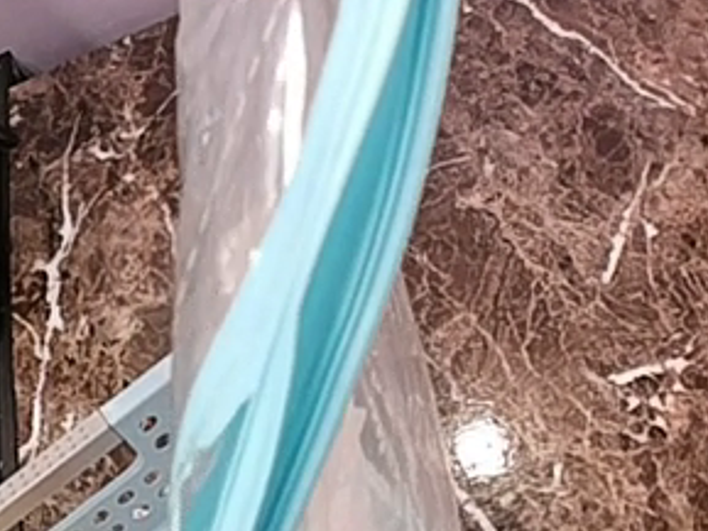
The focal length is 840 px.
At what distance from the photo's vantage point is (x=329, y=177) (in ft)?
0.217

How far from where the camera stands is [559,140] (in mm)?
473

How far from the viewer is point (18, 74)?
2.192ft

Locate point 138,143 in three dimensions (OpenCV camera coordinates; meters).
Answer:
(-0.145, -0.084, 0.551)

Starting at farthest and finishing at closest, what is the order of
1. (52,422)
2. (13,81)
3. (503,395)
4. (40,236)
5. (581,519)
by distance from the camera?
(13,81) → (40,236) → (52,422) → (503,395) → (581,519)

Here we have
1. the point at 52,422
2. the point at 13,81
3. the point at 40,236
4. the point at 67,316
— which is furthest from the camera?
the point at 13,81

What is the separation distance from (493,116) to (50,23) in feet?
1.299

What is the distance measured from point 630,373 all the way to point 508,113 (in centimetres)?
18.4

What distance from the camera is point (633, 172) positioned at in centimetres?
45.0

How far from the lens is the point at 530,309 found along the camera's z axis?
41.2cm

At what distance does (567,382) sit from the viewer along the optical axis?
385 millimetres

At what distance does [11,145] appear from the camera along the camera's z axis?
585 mm

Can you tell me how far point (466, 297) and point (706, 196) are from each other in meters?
0.145

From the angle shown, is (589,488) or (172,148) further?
(172,148)

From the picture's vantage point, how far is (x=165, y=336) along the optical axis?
44.7cm

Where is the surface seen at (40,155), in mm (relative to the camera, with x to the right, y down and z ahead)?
(-223, -81, 570)

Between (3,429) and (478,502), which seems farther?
(3,429)

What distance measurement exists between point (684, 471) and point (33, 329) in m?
0.363

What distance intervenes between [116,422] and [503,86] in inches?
12.47

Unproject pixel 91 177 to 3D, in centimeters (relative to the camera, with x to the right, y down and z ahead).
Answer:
(-17.4, -6.0, 54.0)

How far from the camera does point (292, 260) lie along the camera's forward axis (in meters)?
0.068

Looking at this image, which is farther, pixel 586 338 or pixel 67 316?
pixel 67 316
